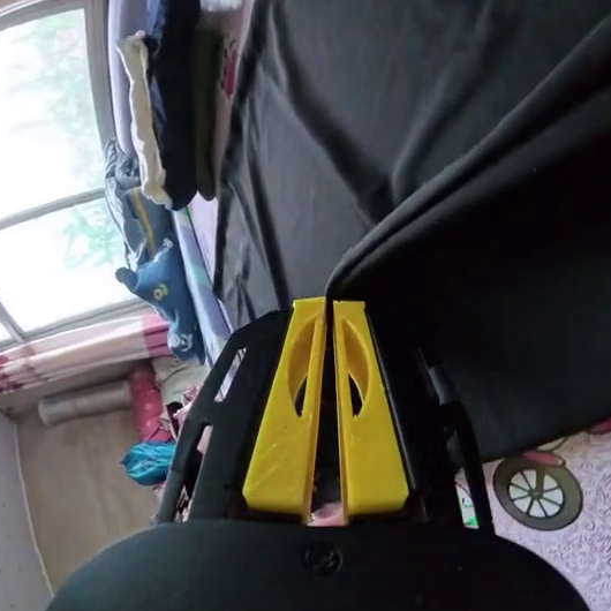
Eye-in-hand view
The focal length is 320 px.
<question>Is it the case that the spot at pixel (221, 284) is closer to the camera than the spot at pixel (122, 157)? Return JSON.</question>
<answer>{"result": true}</answer>
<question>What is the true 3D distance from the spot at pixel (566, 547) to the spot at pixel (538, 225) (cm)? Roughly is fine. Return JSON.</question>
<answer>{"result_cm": 17}</answer>
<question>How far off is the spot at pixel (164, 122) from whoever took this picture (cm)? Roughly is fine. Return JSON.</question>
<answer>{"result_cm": 46}</answer>
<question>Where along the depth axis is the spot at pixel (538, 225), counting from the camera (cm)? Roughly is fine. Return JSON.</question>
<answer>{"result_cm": 10}</answer>
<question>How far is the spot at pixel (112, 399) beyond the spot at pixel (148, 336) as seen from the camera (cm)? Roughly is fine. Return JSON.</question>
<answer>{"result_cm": 38}</answer>
